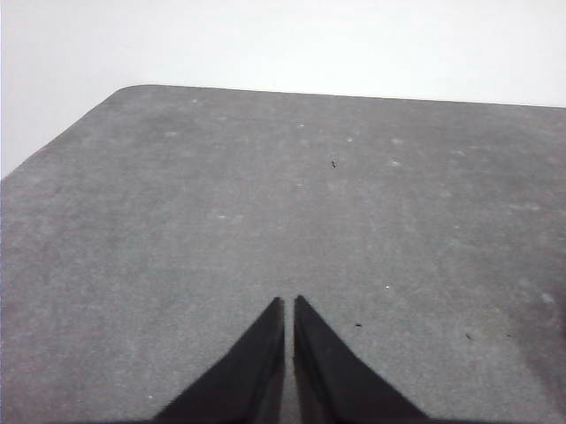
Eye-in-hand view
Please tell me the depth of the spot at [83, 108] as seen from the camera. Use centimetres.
about 71.9 cm
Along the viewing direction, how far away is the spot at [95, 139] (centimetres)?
about 50.7 cm
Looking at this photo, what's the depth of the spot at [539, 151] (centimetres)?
about 54.4 cm
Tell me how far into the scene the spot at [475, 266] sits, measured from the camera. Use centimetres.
about 33.1 cm
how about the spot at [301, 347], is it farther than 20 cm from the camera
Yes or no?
no
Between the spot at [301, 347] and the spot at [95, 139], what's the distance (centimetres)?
about 49.3 cm
